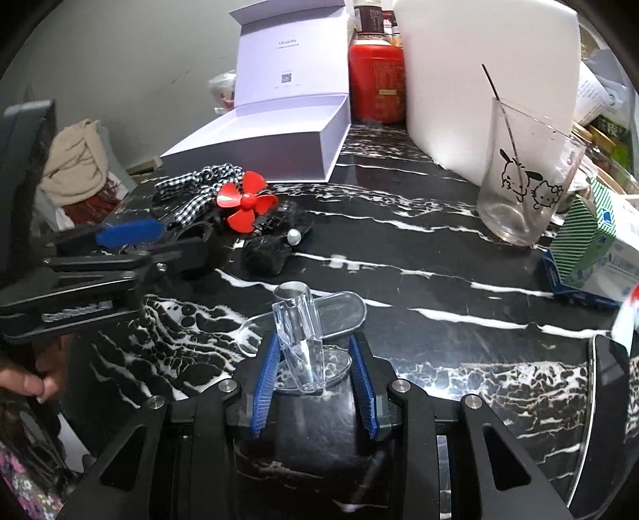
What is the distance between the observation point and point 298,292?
151 millimetres

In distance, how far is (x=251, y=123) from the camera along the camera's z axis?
40.9 cm

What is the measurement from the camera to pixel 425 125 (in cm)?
25.9

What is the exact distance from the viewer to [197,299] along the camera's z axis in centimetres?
16.8

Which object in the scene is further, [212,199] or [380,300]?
[212,199]

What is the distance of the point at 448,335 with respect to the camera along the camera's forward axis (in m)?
0.127

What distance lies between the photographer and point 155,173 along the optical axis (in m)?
0.387

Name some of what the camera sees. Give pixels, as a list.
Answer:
- cartoon drinking glass (519,192)
- clear plastic holder (300,336)

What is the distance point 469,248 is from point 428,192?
0.081 meters

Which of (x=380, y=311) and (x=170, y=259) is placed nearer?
(x=170, y=259)

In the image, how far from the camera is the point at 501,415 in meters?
0.089

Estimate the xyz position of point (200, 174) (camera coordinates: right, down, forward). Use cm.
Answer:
(-11.0, -9.6, 20.6)

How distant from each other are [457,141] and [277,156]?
20.3 centimetres

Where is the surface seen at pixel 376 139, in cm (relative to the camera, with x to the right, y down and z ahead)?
(9.2, -20.1, 32.2)

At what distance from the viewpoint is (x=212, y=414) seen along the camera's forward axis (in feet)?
0.203

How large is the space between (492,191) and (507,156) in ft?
0.128

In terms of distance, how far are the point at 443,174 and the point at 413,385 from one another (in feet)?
0.833

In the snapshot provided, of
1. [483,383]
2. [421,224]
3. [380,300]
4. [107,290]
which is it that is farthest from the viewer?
[421,224]
